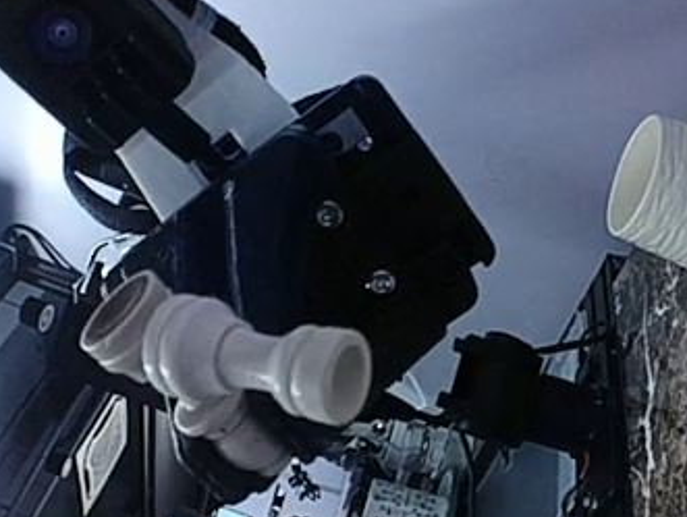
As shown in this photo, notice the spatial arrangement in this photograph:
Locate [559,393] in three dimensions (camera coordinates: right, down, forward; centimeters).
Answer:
(18.3, 11.5, 57.9)

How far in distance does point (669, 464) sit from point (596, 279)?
13.58 inches

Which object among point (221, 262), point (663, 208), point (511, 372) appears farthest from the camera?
point (511, 372)

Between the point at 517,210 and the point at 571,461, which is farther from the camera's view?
the point at 517,210

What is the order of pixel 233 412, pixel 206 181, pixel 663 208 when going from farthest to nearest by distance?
pixel 663 208 > pixel 206 181 > pixel 233 412

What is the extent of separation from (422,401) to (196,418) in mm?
452

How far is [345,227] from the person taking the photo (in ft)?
0.575

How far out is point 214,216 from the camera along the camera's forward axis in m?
0.179

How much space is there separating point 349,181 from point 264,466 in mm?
92

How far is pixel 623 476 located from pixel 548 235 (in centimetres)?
31.9

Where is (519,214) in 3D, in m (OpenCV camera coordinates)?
(0.190, -0.048, 0.750)

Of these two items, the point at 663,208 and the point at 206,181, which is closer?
the point at 206,181

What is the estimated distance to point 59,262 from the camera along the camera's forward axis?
94.1cm

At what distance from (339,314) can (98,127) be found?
0.077 m

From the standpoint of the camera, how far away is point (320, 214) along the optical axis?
171 mm

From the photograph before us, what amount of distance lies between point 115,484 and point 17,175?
400.7cm

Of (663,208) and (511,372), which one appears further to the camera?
(511,372)

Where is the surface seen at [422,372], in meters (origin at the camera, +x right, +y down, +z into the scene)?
(0.062, 0.090, 0.556)

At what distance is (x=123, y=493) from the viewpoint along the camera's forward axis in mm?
4361

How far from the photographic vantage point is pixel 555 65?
0.640 meters

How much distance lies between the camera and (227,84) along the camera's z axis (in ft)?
0.617

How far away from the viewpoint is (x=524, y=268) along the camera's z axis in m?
0.792

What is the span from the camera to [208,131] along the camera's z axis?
189mm
